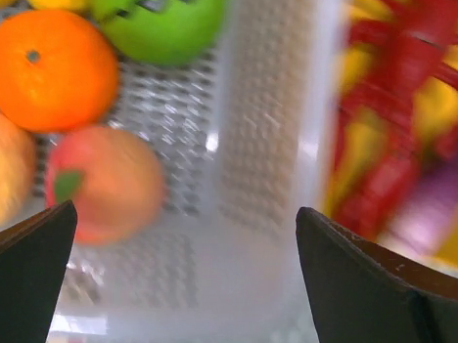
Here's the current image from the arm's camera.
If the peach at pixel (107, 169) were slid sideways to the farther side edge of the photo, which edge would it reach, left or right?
right
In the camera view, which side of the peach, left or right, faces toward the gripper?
right
